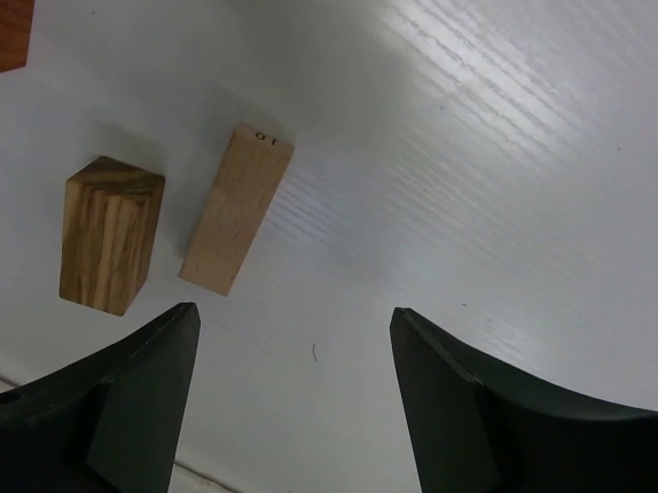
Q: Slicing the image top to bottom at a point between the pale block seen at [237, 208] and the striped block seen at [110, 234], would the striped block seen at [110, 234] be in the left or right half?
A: left
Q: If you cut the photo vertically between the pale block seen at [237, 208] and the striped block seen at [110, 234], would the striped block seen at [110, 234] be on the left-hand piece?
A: yes
